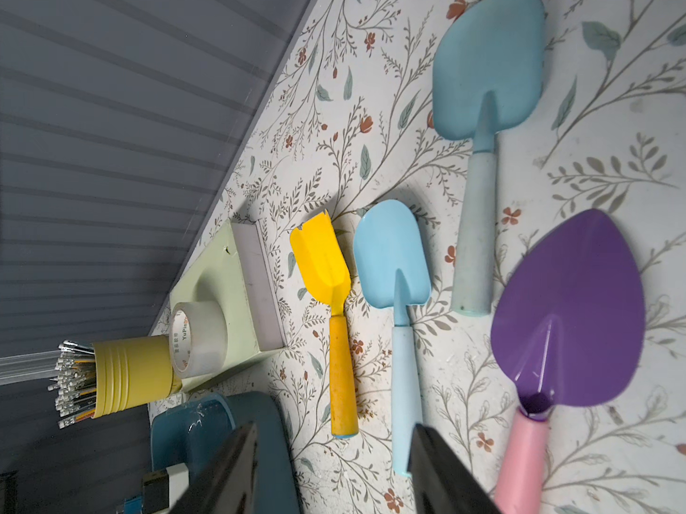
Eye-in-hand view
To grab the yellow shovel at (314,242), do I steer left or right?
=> Left.
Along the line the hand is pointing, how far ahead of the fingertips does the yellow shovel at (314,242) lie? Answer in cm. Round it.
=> 25 centimeters.
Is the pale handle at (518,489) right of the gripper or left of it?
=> Right.
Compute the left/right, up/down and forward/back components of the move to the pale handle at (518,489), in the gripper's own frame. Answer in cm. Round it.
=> Right: 11 centimeters, down: 11 centimeters and forward: 5 centimeters.
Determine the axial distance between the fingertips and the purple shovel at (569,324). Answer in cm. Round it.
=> 8 centimeters.
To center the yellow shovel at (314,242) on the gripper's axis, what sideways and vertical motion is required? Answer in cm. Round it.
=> Left: 3 centimeters and down: 4 centimeters.
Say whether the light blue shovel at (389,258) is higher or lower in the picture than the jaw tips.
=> Higher.
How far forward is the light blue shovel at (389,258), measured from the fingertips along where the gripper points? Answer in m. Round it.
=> 0.19 meters.
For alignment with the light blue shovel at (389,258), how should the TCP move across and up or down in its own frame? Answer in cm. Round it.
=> Right: 4 centimeters and down: 3 centimeters.
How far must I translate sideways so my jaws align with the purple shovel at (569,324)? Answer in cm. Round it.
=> Right: 12 centimeters.
